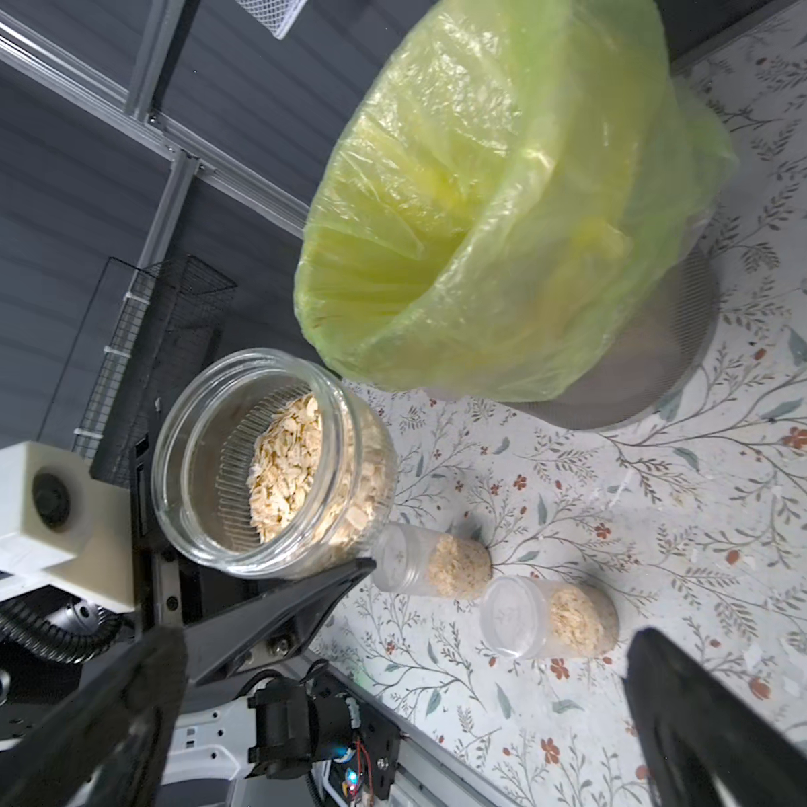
(1) How far is the oatmeal located at (287, 474) from the end of the gripper fingers? Round it.
Solution: About 4 in
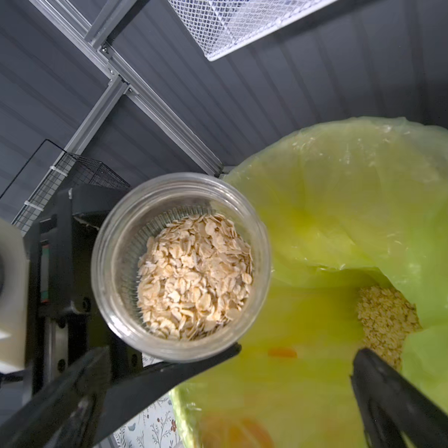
(2) How far is the squat wide jar located at (183, 267) from the end of the gripper fingers? Round it.
Solution: About 2 in
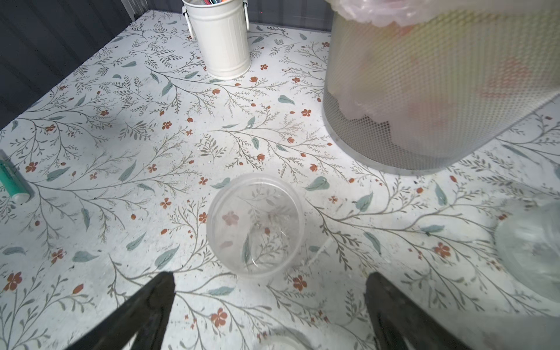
(3) How far is the narrow jar from the end of the gripper fingers? Round it.
Solution: About 6 in
